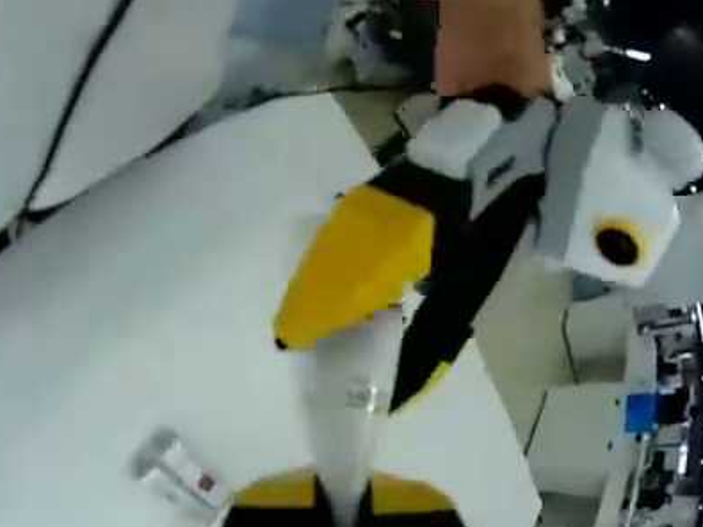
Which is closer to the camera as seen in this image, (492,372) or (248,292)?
(248,292)

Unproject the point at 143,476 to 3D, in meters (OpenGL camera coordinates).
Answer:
(-0.175, -0.172, -0.237)

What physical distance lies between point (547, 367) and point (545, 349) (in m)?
0.155

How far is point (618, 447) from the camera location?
1.923 metres

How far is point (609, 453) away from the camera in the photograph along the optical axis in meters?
1.803

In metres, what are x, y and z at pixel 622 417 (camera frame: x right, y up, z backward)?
(1.988, -1.051, -2.012)

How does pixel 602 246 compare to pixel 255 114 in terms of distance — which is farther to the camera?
pixel 255 114

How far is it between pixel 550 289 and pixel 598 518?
82.53 inches

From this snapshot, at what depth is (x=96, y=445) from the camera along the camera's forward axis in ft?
0.775

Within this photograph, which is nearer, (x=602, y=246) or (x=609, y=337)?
(x=602, y=246)

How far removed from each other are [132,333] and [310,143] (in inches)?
12.80

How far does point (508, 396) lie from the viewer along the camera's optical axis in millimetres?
2184

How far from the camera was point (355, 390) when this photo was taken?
4.00 inches

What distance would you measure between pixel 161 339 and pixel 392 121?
1.817m

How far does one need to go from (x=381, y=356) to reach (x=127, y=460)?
0.947ft

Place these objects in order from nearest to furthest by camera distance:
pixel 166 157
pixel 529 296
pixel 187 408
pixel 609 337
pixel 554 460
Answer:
pixel 187 408 < pixel 166 157 < pixel 554 460 < pixel 529 296 < pixel 609 337

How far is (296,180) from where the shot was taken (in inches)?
17.78

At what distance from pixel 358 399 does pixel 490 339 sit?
2.225m

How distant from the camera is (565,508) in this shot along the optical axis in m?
2.159

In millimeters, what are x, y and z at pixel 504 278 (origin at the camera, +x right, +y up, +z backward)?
(75, -6, -173)

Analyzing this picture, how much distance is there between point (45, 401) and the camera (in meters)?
0.216

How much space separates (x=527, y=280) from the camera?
2708 mm

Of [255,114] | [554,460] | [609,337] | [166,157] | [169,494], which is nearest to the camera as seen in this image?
[169,494]
